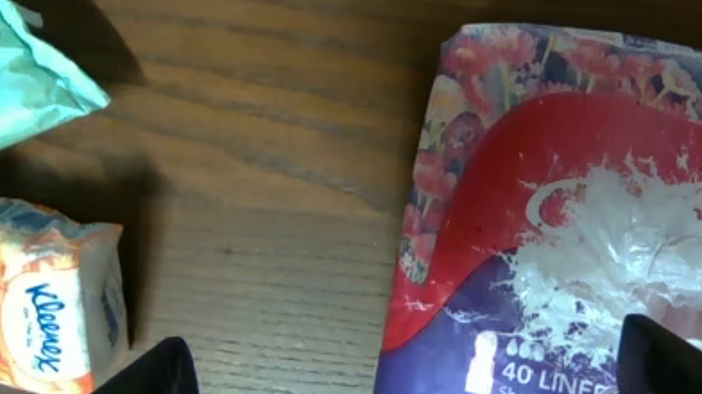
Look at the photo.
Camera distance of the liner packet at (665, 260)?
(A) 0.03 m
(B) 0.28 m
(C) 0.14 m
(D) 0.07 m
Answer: (C)
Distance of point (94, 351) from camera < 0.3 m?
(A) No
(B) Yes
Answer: (B)
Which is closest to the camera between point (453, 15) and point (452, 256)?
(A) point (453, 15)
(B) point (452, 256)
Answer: (B)
